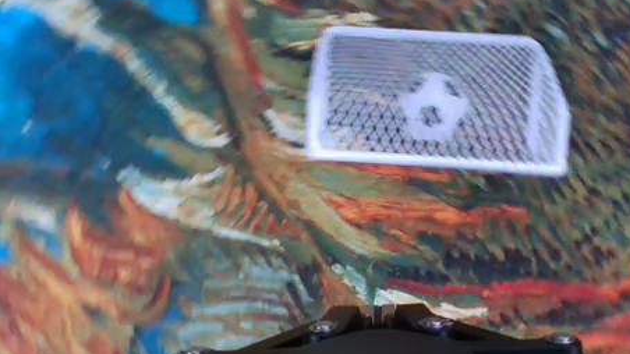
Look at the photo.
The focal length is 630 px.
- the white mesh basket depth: 0.32 m.
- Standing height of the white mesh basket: 0.06 m.
